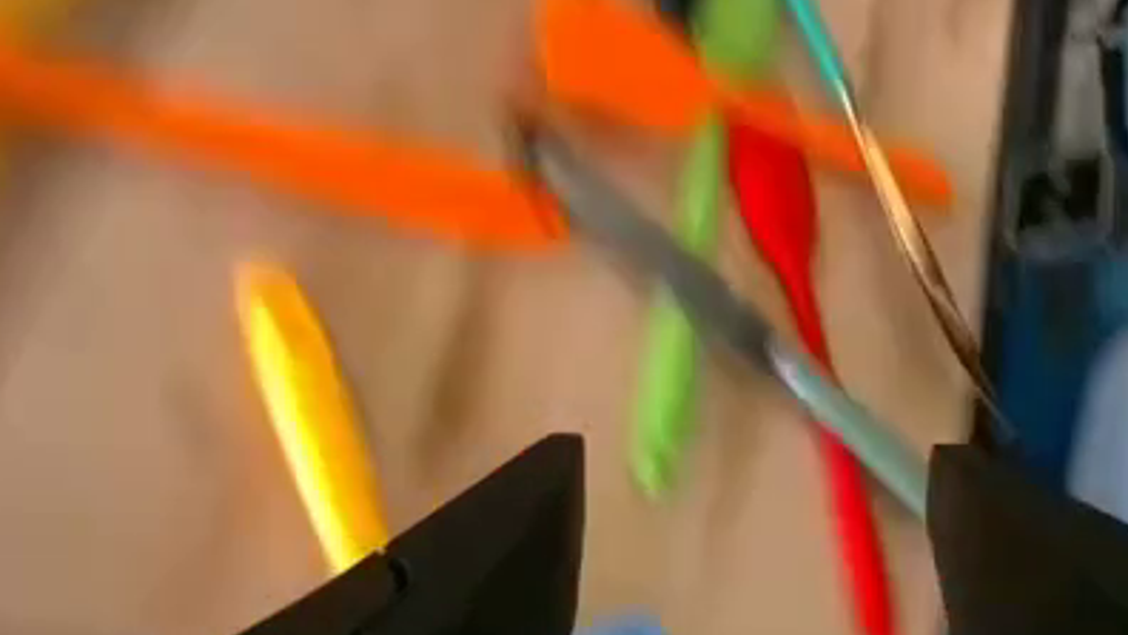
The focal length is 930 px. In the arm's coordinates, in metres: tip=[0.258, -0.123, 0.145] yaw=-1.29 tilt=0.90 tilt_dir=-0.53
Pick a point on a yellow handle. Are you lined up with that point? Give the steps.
Yellow handle: at (309, 402)
Where the gripper would land if lowered vertically: (317, 512)
Gap right in the image ≈ -0.003 m
Gap up in the image ≈ 0.025 m
Image right, in the arm's axes = (cos(yaw), sin(yaw)) = (cos(-1.29), sin(-1.29)) = (0.277, -0.961)
Image up, in the arm's axes = (-sin(yaw), cos(yaw)) = (0.961, 0.277)
Move = gap right * image right + gap up * image up = -0.003 * (0.277, -0.961) + 0.025 * (0.961, 0.277) = (0.023, 0.010) m
New position = tip + move = (0.258, -0.123) + (0.023, 0.010) = (0.281, -0.113) m
Length of the move = sqrt(0.023^2 + 0.010^2) = 0.025 m
Lined up (within 0.02 m)? 0.025 >= 0.02, so no
